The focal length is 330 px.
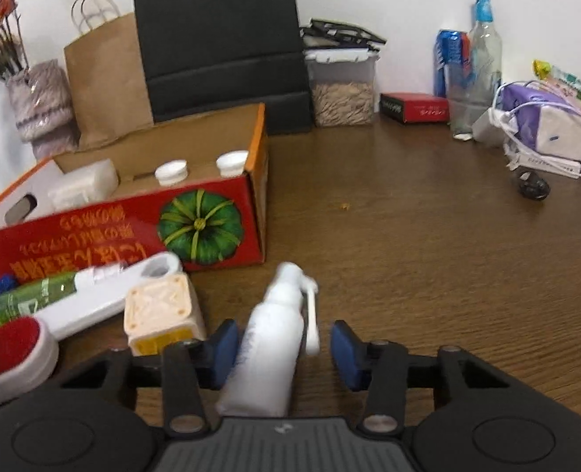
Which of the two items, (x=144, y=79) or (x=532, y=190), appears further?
(x=144, y=79)

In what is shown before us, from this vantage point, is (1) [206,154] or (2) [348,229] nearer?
(2) [348,229]

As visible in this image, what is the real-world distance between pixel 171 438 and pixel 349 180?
1.025 ft

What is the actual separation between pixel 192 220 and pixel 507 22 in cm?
69.0

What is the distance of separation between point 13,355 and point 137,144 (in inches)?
12.88

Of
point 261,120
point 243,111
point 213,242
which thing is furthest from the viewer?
point 243,111

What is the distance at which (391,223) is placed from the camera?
0.862ft

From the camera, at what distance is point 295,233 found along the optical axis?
0.870 feet

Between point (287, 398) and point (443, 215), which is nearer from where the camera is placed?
point (287, 398)

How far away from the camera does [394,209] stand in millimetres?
279

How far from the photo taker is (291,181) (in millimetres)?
349

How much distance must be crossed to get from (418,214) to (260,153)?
142 millimetres

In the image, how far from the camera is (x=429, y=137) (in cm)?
43.2

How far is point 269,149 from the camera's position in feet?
1.479

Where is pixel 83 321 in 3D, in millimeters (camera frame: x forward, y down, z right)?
(180, 55, -136)

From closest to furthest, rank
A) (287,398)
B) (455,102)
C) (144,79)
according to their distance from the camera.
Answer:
1. (287,398)
2. (455,102)
3. (144,79)

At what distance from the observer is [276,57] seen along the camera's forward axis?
0.437m

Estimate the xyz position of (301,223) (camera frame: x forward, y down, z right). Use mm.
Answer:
(276, -10, 9)

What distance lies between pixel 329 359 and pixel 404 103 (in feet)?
1.462

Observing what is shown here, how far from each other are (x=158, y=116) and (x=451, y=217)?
18.21 inches

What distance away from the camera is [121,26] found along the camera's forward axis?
44.1 centimetres

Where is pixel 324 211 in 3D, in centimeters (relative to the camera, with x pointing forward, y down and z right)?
(28.9, -2.1, 3.0)

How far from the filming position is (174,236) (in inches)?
8.46
